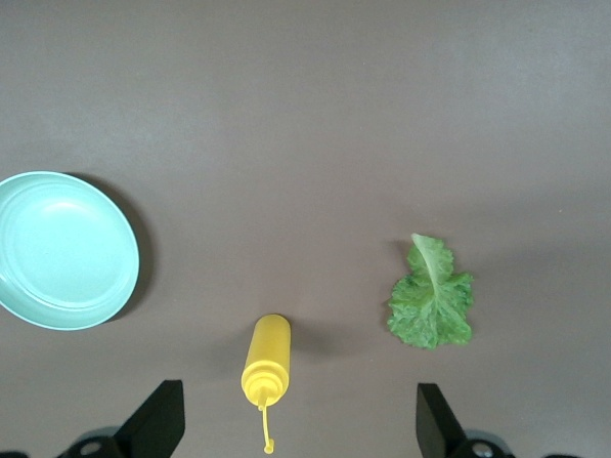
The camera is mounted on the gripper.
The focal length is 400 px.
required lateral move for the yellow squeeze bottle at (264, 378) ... left
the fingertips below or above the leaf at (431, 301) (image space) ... below
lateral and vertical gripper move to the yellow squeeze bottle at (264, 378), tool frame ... left by 5.1 cm, then down by 9.3 cm
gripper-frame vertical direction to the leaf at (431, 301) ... down
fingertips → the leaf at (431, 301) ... 36.6 cm
